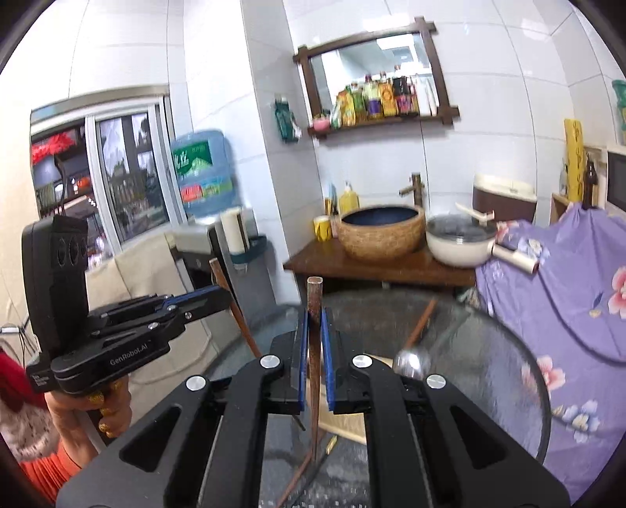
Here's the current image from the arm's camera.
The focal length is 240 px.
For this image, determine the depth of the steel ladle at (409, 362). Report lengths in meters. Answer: 0.248 meters
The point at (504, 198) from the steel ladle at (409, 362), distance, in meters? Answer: 0.825 meters
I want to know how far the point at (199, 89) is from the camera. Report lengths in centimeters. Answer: 98.0 centimeters
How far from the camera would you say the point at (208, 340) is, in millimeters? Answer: 1280 millimeters
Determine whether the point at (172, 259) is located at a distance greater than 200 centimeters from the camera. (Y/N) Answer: N
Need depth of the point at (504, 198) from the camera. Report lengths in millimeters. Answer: 683 millimeters
